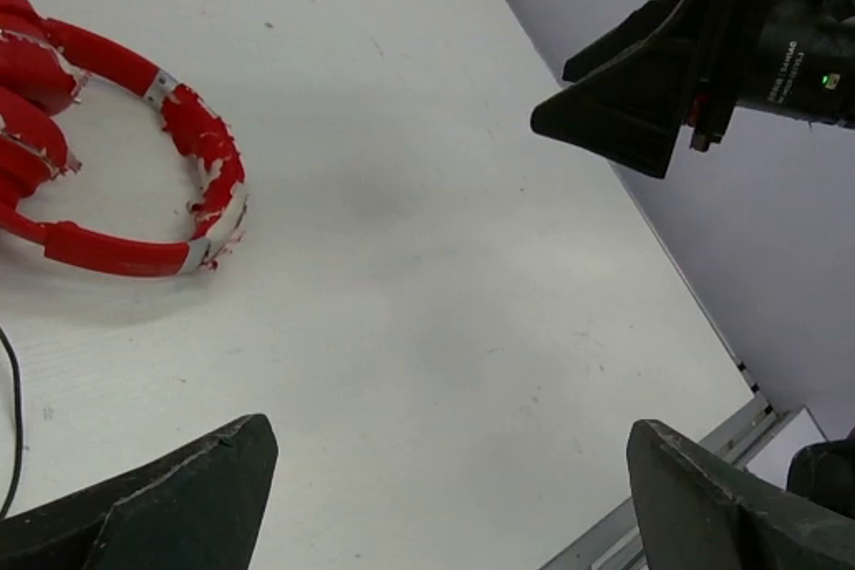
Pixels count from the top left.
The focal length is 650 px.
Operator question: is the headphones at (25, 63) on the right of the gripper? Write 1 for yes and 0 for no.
0
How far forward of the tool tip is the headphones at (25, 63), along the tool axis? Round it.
About 9 inches.
